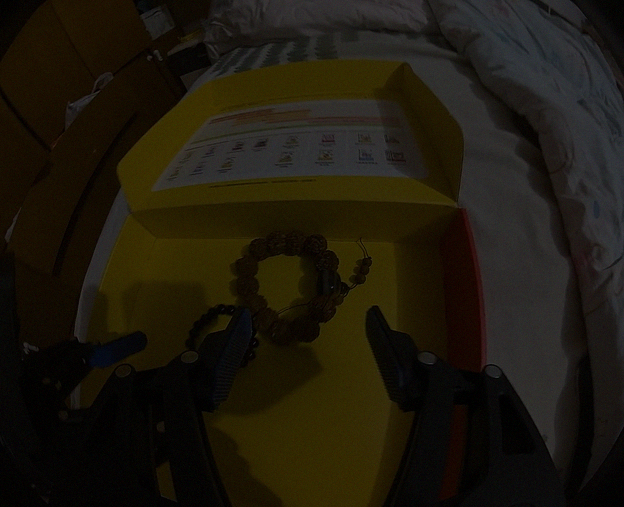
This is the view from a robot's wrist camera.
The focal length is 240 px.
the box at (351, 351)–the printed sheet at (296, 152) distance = 177 millimetres
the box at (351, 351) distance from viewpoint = 166 millimetres
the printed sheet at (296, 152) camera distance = 212 millimetres
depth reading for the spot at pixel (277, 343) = 163 millimetres
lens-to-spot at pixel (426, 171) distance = 176 millimetres
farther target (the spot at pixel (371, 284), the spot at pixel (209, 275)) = the spot at pixel (209, 275)
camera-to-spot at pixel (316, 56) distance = 385 millimetres
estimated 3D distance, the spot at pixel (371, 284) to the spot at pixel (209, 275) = 149 millimetres
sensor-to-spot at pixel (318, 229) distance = 202 millimetres
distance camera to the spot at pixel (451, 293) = 160 millimetres
